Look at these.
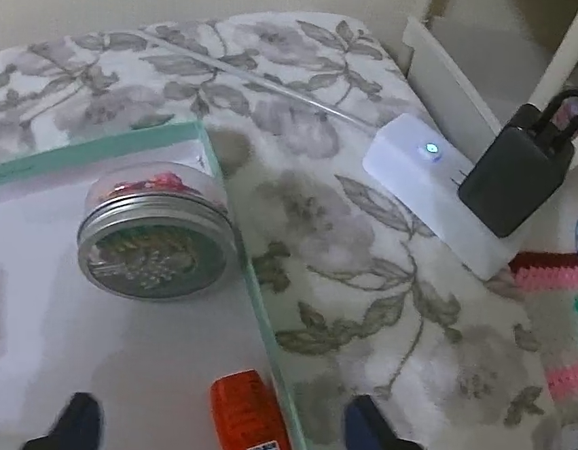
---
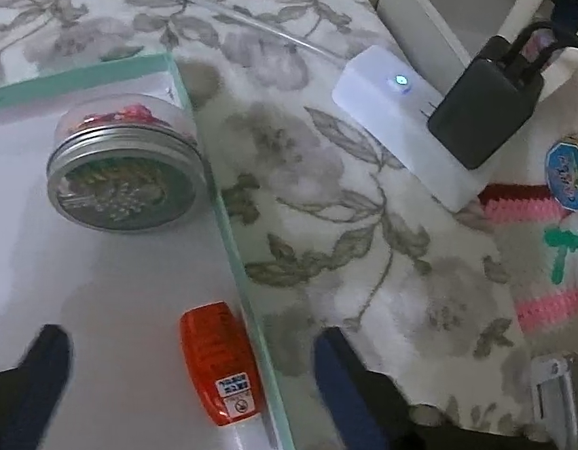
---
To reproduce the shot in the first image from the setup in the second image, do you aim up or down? up
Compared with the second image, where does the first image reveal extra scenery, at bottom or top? top
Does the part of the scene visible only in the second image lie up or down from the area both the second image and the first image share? down
